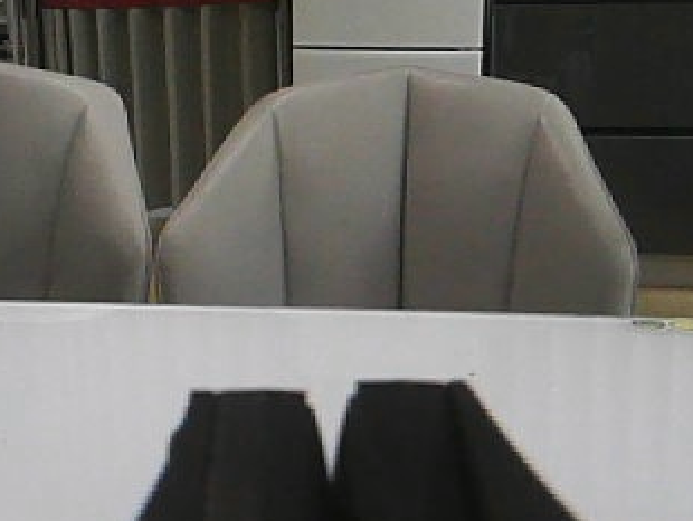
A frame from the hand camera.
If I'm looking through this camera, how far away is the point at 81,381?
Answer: Approximately 76.2 centimeters.
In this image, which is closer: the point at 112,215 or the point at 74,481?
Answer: The point at 74,481.
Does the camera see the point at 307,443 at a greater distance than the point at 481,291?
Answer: No.
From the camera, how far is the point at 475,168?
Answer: Approximately 114.4 centimeters.
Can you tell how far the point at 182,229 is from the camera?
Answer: Approximately 110.3 centimeters.
